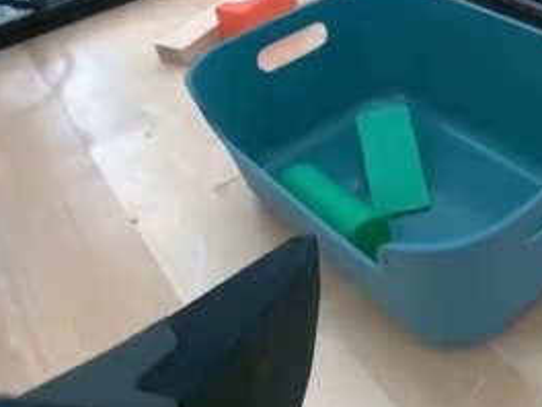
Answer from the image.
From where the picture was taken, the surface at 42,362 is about 0.331 m away.
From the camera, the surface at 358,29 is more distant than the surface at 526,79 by 0.073 m.
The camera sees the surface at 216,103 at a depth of 0.357 m.
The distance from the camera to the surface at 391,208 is 0.335 m.
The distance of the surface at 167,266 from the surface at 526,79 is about 0.206 m.
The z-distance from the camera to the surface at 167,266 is 0.358 m.
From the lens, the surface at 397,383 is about 0.271 m away.
